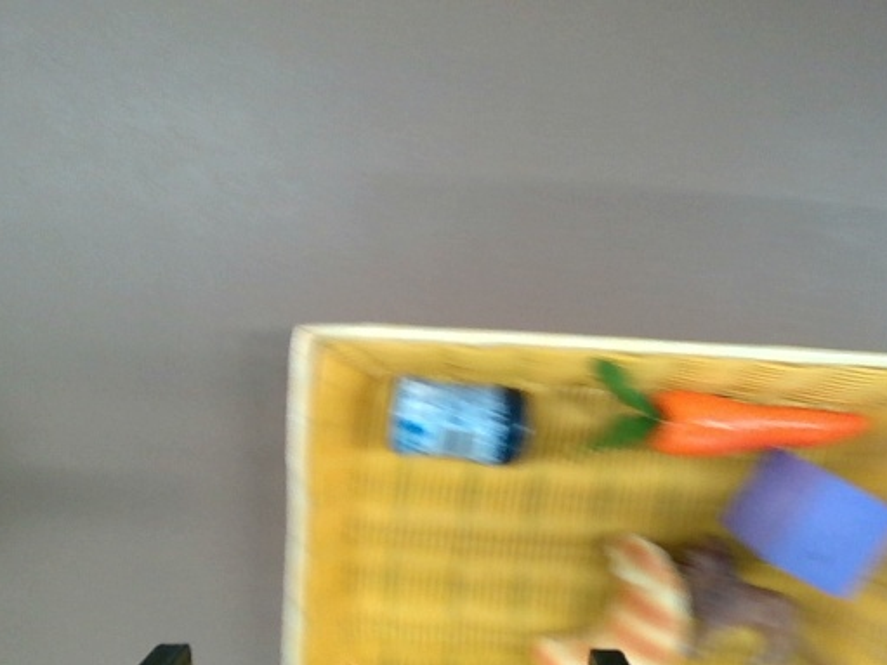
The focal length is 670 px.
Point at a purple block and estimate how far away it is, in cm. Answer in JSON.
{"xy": [809, 521], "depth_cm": 39.2}
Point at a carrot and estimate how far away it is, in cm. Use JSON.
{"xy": [702, 424], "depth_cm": 40.6}
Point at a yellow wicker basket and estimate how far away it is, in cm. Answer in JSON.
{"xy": [431, 565], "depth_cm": 46.0}
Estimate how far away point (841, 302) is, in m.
0.430
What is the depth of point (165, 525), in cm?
45.8
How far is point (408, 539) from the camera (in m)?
0.456
